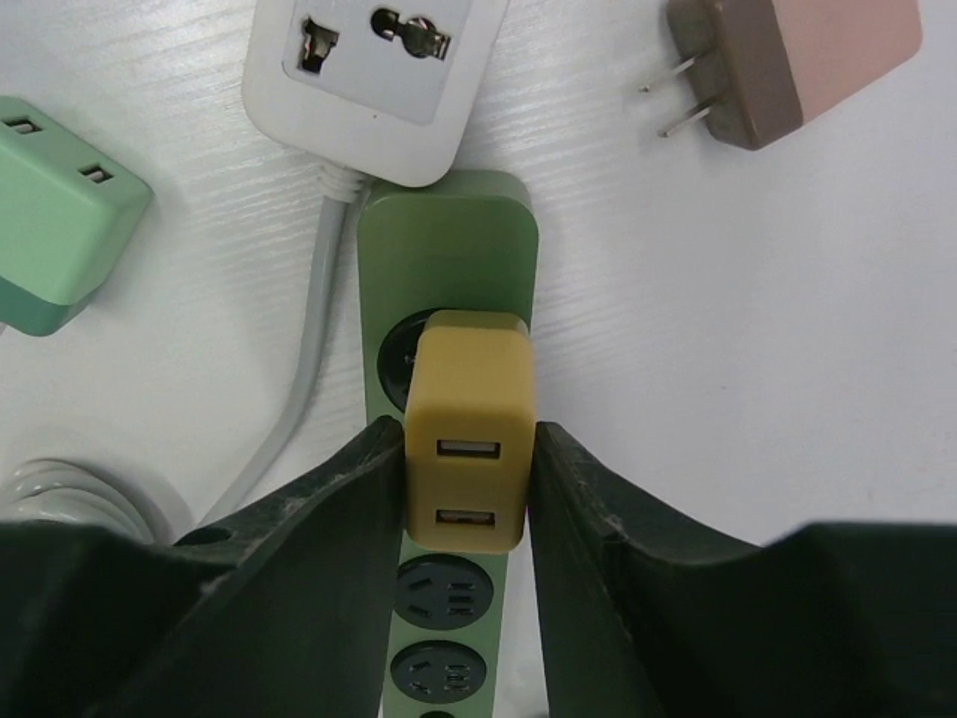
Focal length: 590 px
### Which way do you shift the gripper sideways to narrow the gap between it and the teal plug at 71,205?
left

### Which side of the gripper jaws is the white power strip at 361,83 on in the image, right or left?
left

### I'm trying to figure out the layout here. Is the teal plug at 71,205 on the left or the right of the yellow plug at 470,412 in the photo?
left

